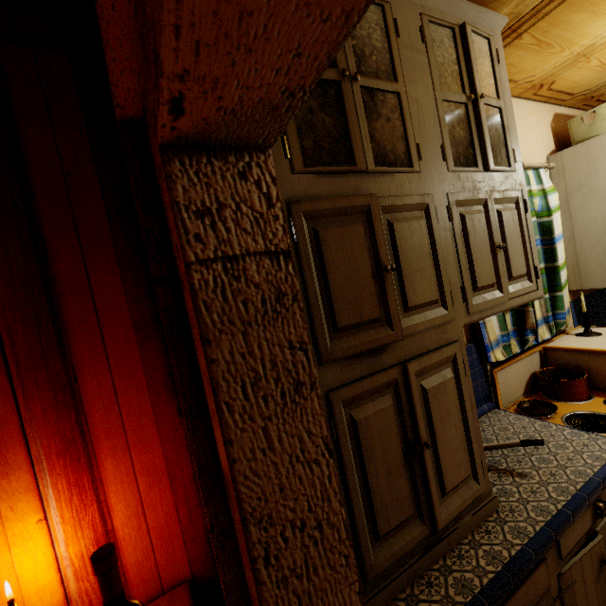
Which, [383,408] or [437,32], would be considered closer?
[383,408]

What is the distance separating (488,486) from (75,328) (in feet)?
5.39

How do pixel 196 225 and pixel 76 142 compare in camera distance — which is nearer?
pixel 196 225

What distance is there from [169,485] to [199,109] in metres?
1.24

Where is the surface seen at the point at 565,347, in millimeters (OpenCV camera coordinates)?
(1807, 309, 2084)

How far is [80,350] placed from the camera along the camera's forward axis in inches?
40.9

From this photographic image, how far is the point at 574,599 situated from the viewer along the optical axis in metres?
1.13

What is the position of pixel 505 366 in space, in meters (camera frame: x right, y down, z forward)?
(1.33, 0.42, 2.00)

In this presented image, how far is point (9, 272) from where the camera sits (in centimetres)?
97

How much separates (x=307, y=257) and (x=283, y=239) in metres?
0.22

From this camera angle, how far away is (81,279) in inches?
41.4

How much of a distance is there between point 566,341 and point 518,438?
1105 millimetres

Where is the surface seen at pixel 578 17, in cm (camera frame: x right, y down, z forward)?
(145, -151, 160)

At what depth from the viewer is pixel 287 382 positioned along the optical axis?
644mm

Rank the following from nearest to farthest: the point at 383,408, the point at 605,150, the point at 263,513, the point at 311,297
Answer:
the point at 263,513, the point at 311,297, the point at 383,408, the point at 605,150

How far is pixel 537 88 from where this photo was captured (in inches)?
89.0

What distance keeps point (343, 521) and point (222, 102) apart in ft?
2.84

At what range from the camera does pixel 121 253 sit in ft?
3.63

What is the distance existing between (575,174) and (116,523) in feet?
11.6

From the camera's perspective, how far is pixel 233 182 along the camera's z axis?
613 millimetres

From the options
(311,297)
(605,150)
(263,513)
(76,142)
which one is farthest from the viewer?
(605,150)

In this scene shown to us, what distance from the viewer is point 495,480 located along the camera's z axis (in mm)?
1339
